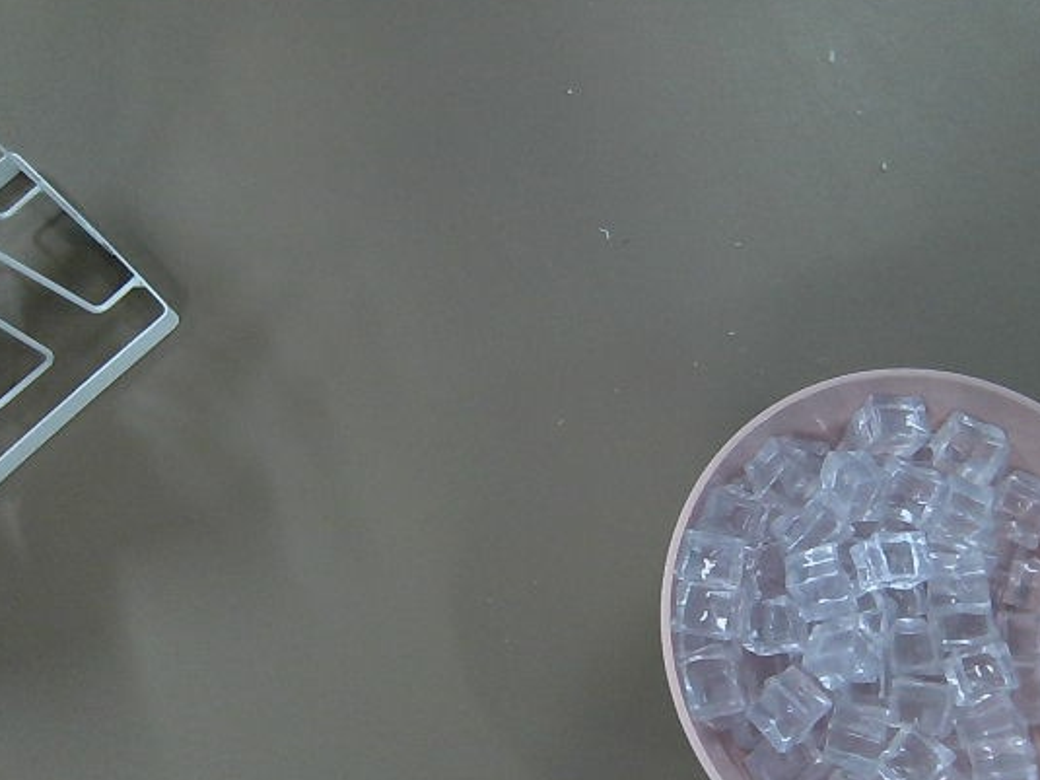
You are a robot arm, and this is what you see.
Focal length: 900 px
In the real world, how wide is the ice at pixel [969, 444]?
3.1 cm.
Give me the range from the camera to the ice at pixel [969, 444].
37.0 cm.
